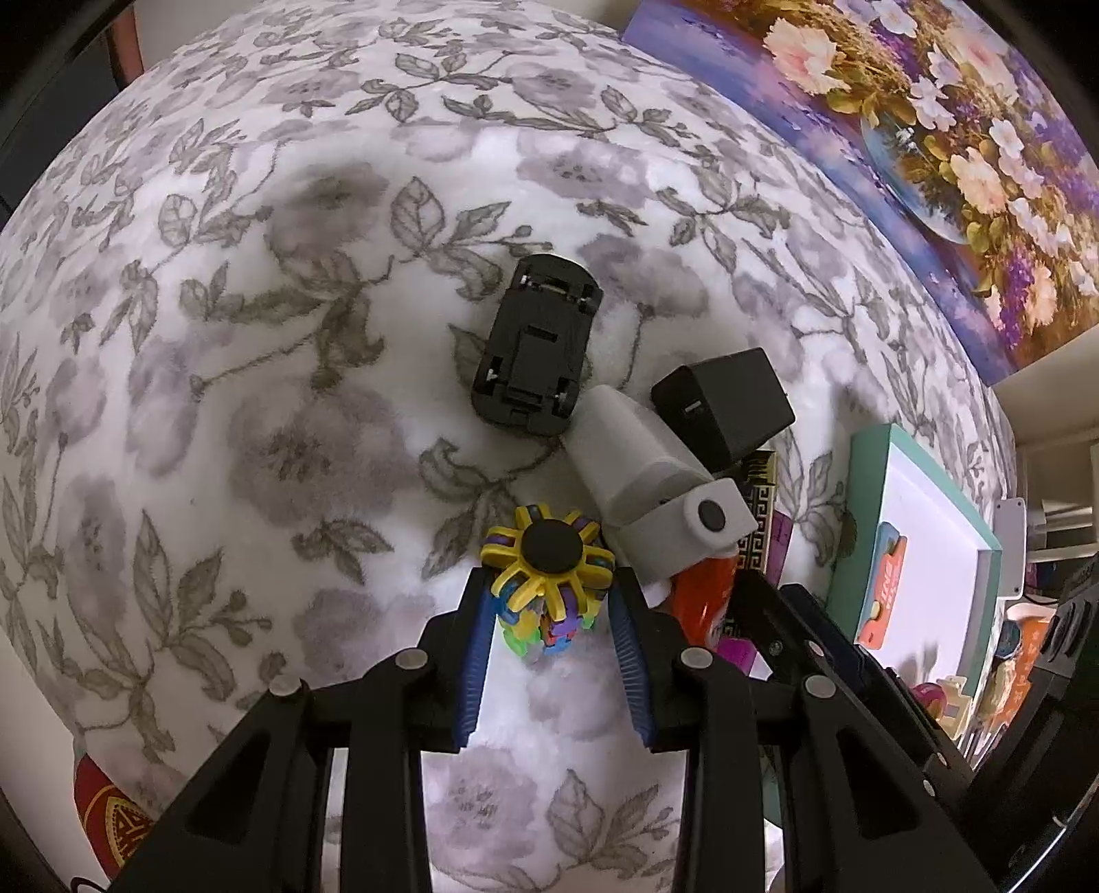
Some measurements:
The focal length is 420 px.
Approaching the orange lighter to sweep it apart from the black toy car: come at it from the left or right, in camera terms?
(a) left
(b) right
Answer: a
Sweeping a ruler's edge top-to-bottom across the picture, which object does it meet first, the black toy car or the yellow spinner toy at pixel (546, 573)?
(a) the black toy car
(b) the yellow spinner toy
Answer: a
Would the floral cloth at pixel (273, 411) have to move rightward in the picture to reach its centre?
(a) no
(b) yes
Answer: b
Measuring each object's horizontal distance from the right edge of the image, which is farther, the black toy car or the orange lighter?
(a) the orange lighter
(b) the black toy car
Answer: b
